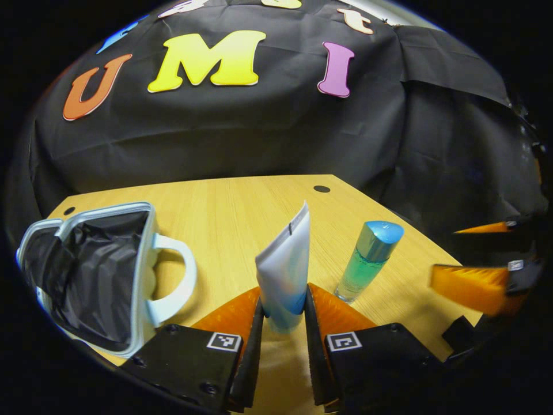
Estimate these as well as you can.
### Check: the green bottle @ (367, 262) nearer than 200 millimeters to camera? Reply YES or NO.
YES

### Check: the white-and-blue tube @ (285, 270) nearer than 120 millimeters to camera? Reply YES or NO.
YES

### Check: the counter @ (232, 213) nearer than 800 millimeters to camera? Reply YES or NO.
YES

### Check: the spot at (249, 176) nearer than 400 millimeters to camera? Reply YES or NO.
NO

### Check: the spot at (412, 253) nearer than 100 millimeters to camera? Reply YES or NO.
NO

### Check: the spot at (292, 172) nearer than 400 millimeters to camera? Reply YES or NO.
NO

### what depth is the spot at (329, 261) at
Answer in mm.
292 millimeters

